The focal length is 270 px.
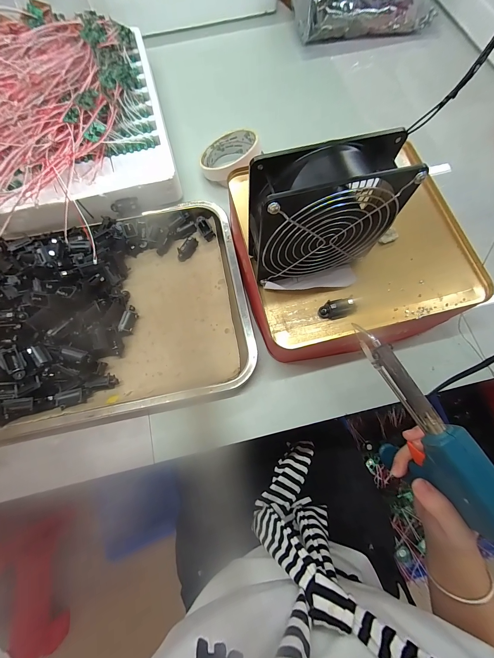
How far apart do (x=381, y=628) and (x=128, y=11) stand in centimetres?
89.1

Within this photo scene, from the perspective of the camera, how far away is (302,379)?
33.1cm

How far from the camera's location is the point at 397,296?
0.281 m

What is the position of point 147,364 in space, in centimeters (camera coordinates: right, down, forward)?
(-12.0, 4.3, 32.6)

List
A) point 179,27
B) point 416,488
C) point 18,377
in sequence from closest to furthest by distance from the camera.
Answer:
point 416,488
point 18,377
point 179,27

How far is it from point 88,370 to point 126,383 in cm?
4.3

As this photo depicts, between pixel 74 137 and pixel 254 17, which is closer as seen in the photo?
pixel 74 137

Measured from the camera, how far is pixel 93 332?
0.311m

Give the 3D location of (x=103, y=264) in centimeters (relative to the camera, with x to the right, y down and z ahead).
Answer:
(-17.2, -7.7, 32.4)

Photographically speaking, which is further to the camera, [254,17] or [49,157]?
[254,17]

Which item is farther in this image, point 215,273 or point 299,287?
point 215,273

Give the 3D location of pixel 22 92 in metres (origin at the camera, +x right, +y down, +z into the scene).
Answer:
(-0.295, -0.311, 0.355)

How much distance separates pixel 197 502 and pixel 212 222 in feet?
1.397

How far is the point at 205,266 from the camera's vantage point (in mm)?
365

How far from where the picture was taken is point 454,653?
0.204m

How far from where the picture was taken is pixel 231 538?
0.395m

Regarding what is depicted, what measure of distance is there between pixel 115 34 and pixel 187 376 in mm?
558

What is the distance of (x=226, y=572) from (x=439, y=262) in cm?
44.7

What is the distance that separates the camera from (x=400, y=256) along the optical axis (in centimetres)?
29.8

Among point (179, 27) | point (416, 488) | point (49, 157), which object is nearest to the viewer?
point (416, 488)

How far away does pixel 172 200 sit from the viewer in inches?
14.93

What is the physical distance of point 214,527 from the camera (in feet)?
1.340

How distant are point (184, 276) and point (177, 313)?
2.05 inches
